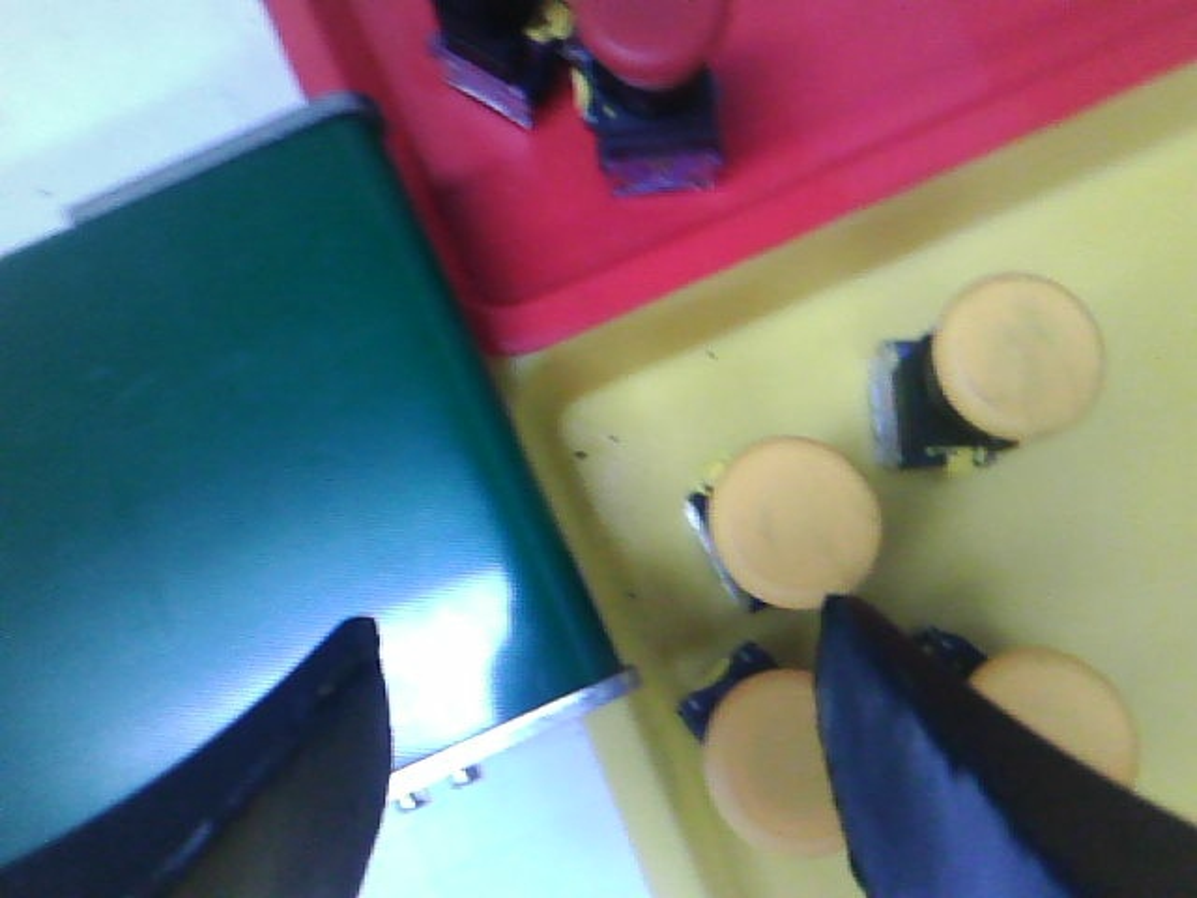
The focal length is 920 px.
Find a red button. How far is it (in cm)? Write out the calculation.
Location: (655, 45)
Endpoints: (586, 44), (713, 44)
Size in pixels = 713 − 586 = 127 px
Real size ≈ 3.1 cm
Depth = focal length × real size ÷ size in pixels = 920 × 3.1 ÷ 127 = 22.5 cm
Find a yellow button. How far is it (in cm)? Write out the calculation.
Location: (795, 515)
Endpoints: (709, 522), (879, 522)
Size in pixels = 879 − 709 = 170 px
Real size ≈ 3.8 cm
Depth = focal length × real size ÷ size in pixels = 920 × 3.8 ÷ 170 = 20.6 cm
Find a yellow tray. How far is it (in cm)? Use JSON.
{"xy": [1061, 547], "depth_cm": 27.9}
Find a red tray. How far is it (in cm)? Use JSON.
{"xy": [853, 98], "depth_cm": 30.0}
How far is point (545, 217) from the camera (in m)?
0.298
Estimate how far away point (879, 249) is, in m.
0.284
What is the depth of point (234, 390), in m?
0.221
